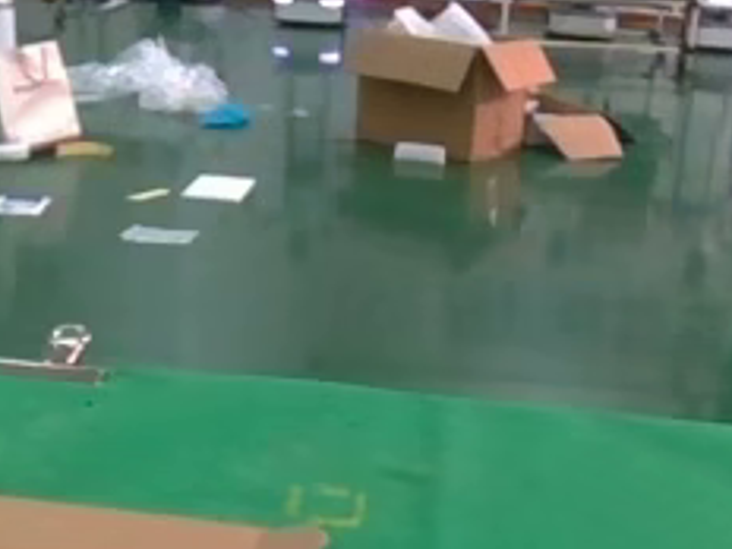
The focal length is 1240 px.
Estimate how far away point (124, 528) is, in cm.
59.0
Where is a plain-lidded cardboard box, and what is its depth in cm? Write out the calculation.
Location: (455, 96)
Edge pixels: (357, 88), (524, 103)
Apparent size = sqrt((524 - 357)**2 + (103 - 88)**2) = 168 px
Real size ~ 57.7 cm
Distance from the camera = focal length * real size / apparent size = 1240 * 57.7 / 168 = 425.9 cm
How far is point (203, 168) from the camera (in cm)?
394.4
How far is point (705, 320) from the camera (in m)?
3.084
